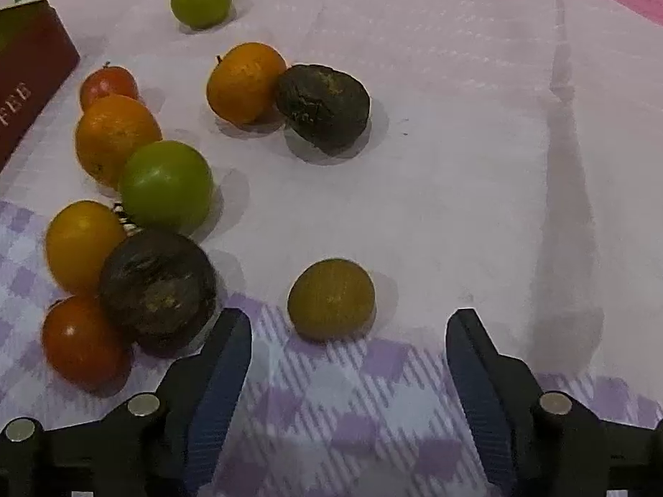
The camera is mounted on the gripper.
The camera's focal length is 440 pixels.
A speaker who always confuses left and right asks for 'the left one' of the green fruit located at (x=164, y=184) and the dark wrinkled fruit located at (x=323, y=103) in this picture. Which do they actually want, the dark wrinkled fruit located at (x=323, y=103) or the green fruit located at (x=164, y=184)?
The dark wrinkled fruit
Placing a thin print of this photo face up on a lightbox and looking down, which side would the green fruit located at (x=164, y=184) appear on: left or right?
Left
